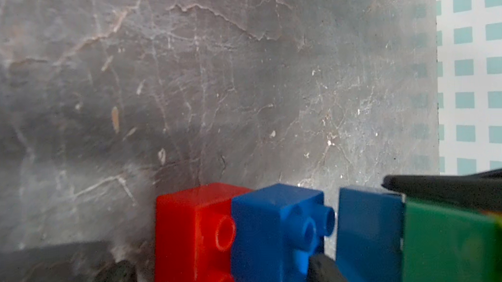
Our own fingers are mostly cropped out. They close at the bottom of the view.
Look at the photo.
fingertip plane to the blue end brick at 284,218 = 0.009 m
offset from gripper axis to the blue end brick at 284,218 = 0.020 m to the right and 0.013 m up
